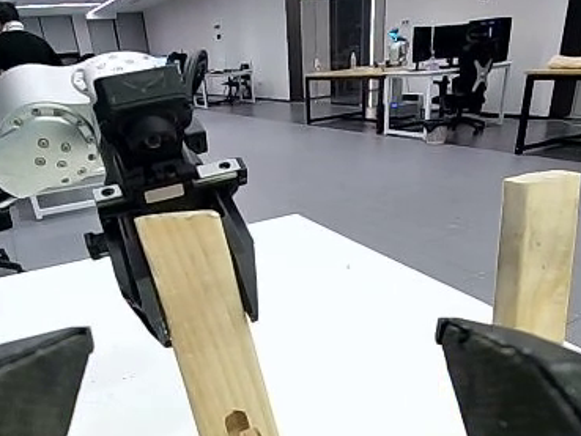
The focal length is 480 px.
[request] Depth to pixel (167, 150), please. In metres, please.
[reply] 0.223
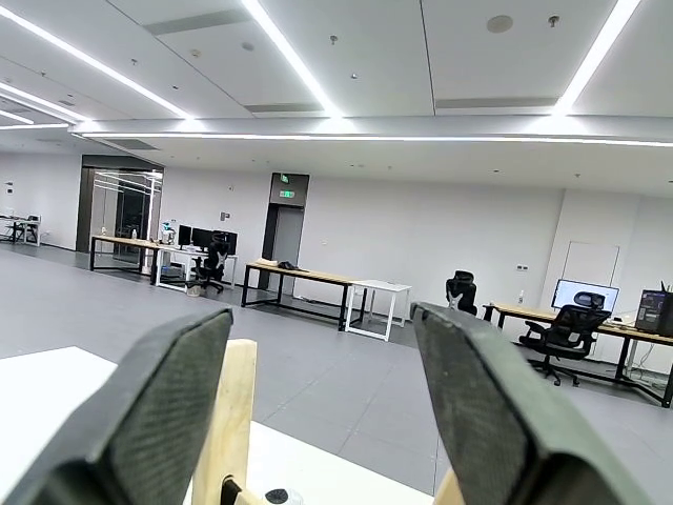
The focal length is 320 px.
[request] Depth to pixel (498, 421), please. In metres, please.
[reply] 0.060
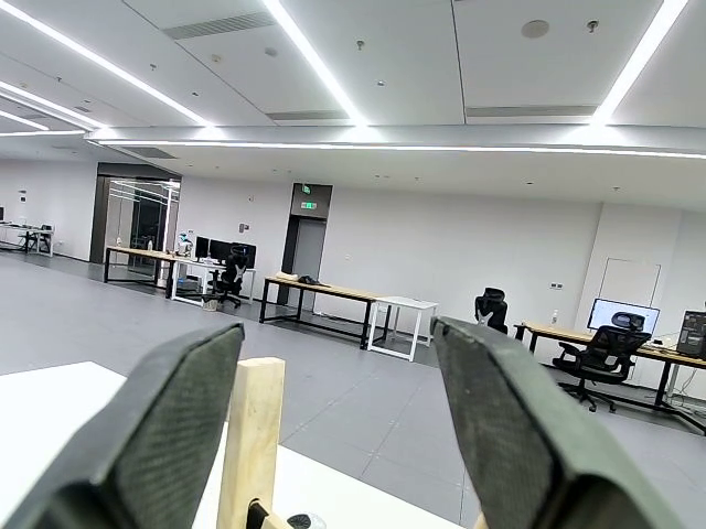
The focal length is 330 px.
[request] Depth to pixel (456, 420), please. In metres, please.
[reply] 0.083
